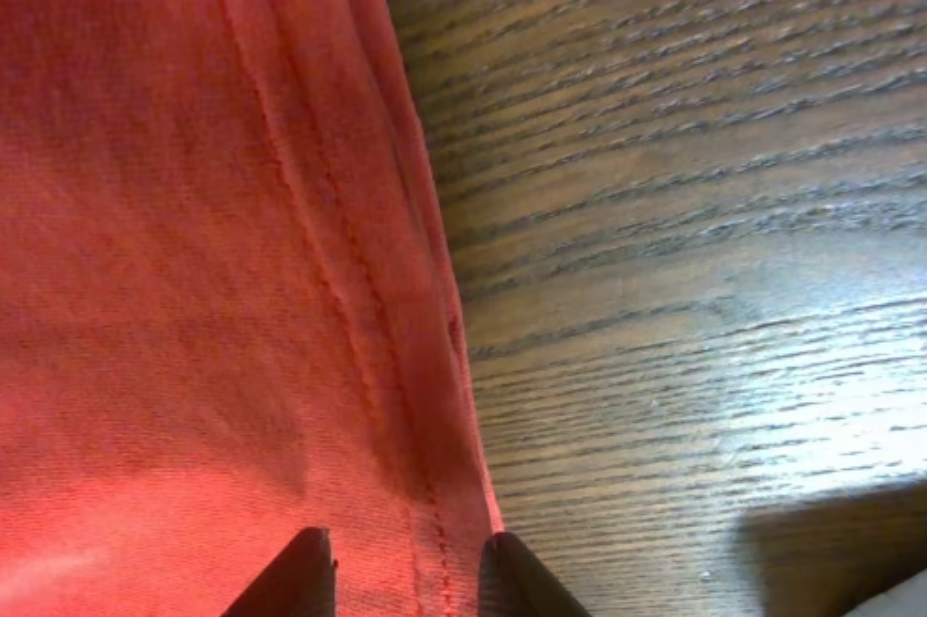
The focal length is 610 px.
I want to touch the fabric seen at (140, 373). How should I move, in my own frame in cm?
Left 4.7 cm / up 2.0 cm / forward 2.4 cm

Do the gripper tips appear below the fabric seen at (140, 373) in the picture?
Yes

